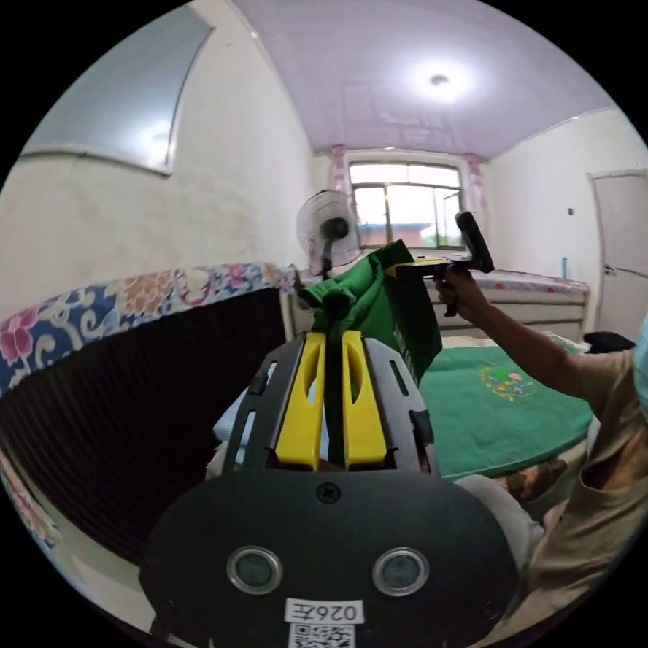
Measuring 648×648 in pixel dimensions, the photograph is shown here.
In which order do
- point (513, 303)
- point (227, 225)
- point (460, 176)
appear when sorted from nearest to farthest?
1. point (227, 225)
2. point (513, 303)
3. point (460, 176)

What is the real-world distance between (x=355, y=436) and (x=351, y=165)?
434.1 cm

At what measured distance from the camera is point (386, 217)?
3.413 meters

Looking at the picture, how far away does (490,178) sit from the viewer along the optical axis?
2591 mm

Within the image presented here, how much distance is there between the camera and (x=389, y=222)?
344.1cm

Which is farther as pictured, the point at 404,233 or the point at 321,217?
the point at 404,233

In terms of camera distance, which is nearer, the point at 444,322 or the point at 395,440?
the point at 395,440

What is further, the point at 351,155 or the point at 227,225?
the point at 351,155

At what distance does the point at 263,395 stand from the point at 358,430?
41mm

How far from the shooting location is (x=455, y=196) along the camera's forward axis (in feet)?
9.975

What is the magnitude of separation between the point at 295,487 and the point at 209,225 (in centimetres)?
127.2

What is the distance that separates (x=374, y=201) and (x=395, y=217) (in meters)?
0.479

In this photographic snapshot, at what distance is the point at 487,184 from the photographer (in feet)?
8.912

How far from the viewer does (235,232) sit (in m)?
1.207

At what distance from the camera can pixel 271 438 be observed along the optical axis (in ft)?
0.211

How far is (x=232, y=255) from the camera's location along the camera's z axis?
118.7 centimetres

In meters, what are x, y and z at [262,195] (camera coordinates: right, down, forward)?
(-0.530, -1.080, 1.516)

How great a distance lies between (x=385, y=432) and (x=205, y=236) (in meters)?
1.220

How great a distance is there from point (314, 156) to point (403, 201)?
6.050 ft

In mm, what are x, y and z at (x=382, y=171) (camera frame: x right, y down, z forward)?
(1022, -2840, 3132)

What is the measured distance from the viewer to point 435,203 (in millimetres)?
3173

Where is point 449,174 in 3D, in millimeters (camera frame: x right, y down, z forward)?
(2347, -2956, 2903)

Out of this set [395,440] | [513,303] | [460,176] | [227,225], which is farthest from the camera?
[460,176]
